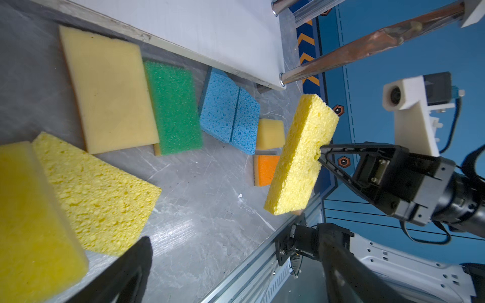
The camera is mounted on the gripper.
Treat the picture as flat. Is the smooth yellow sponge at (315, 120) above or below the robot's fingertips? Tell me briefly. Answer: The smooth yellow sponge at (315, 120) appears above the robot's fingertips in the picture.
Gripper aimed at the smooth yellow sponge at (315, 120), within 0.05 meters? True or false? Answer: False.
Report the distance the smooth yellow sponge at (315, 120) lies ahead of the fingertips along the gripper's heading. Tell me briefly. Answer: 0.112 meters.
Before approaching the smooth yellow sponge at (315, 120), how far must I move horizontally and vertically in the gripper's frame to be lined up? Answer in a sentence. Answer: Shift 0.087 meters to the right and 0.032 meters up.
